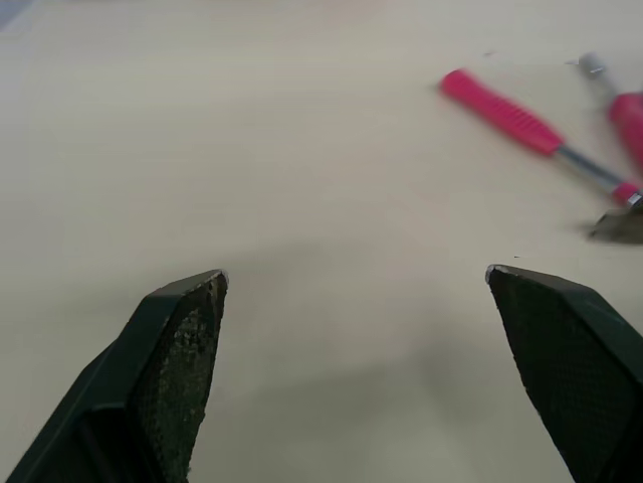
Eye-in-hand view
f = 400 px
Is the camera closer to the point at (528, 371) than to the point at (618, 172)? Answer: Yes
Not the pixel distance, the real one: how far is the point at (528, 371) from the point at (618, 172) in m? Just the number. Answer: 0.193
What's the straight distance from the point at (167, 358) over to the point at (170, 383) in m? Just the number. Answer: 0.004
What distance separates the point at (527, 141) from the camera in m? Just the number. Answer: 0.231
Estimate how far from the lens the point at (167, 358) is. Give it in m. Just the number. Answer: 0.065
